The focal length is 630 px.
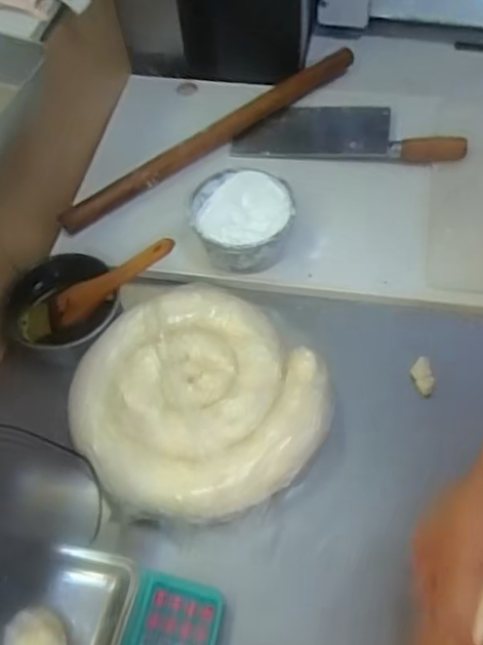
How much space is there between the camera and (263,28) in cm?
113.3

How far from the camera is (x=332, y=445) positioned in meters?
0.73

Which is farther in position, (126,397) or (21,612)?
(126,397)

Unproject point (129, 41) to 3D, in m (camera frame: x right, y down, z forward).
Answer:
(-0.176, -0.448, 1.059)

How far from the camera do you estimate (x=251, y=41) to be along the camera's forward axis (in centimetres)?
115.4

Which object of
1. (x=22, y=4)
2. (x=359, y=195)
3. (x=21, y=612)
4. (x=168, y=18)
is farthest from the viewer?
(x=168, y=18)

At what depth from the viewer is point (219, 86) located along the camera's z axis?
40.69 inches

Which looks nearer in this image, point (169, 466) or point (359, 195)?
point (169, 466)

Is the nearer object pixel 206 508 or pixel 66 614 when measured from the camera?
pixel 66 614

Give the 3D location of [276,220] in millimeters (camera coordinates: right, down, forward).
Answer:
(46, -127, 810)

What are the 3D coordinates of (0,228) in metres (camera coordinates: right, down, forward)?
(-0.292, -0.113, 0.807)

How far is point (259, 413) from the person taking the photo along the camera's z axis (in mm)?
670

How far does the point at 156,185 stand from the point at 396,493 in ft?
1.74

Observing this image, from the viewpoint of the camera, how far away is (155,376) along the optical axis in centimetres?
70.3

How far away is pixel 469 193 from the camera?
2.841 feet

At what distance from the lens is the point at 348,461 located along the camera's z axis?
0.72 meters

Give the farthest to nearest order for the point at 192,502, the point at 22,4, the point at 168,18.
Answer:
1. the point at 168,18
2. the point at 22,4
3. the point at 192,502

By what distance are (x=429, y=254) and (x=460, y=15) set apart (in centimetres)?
47.3

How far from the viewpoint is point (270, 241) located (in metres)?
0.79

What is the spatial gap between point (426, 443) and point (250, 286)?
29.8cm

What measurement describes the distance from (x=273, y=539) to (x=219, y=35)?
0.87 meters

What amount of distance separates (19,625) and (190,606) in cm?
14.9

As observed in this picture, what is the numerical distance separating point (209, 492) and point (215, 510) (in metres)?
0.02
